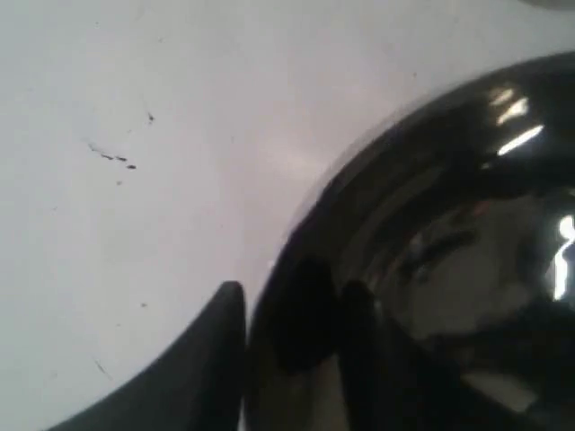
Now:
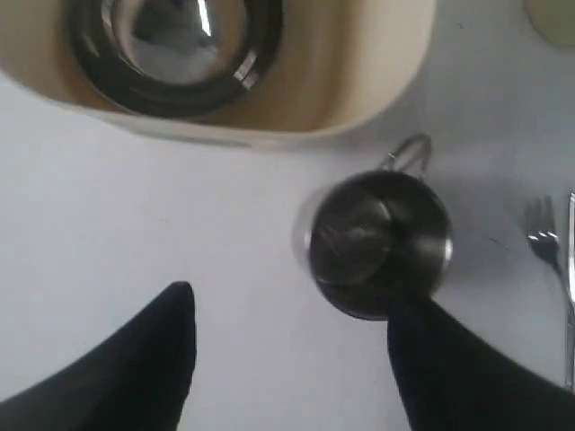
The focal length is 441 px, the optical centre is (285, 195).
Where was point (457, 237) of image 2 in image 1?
out of view
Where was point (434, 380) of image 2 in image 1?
on the gripper
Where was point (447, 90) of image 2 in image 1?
out of view
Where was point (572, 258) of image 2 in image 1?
out of view
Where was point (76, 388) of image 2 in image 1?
on the gripper
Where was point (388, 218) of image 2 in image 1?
out of view
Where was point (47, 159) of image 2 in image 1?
out of view
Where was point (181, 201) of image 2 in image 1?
out of view
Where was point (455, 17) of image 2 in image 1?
out of view
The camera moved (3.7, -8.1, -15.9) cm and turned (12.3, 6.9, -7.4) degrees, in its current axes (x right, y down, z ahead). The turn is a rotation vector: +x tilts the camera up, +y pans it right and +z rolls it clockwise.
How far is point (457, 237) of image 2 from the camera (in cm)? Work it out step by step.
In image 1: out of view, so can't triangulate
Depth by eye: about 33.6 cm
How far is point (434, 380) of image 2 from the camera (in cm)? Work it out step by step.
In image 1: it moves with the camera, so can't triangulate
Depth by eye: about 8.8 cm
